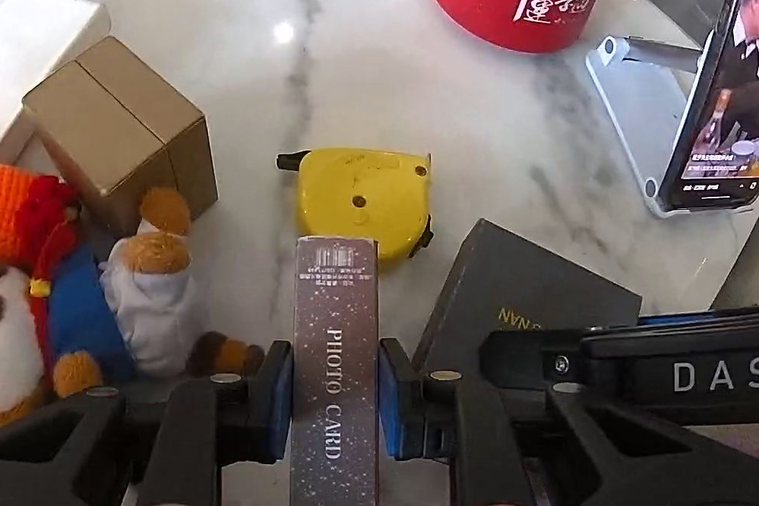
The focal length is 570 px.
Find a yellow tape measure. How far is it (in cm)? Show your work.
Pixel: (363, 195)
Edges: (295, 206), (430, 205)
Size in pixels = √((430 - 295)² + (206 - 205)²) = 135 px
Actual size ≈ 5.3 cm
Distance from the camera = focal length × actual size / size in pixels = 570 × 5.3 / 135 = 22.4 cm
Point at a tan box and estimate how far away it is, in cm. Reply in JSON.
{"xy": [125, 137], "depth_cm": 17.7}
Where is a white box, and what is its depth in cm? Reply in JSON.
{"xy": [19, 76], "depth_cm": 22.1}
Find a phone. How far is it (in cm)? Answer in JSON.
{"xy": [755, 52], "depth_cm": 18.9}
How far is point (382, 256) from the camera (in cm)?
21.3
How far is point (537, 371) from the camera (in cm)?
16.2
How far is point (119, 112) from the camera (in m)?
0.18
